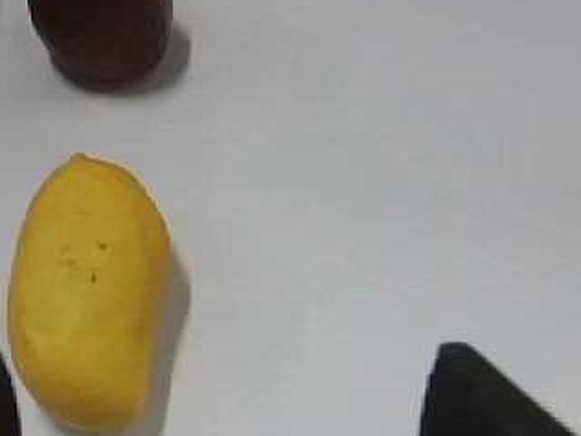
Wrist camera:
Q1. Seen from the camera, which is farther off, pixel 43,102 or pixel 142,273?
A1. pixel 43,102

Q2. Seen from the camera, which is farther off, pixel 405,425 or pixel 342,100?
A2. pixel 342,100

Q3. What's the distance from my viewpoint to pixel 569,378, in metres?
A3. about 0.379 m

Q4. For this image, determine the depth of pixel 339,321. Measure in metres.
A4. about 0.396 m

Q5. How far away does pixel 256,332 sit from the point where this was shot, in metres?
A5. about 0.392 m

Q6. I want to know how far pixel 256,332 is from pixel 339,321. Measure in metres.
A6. about 0.037 m

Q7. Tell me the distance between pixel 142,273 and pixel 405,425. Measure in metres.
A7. about 0.122 m

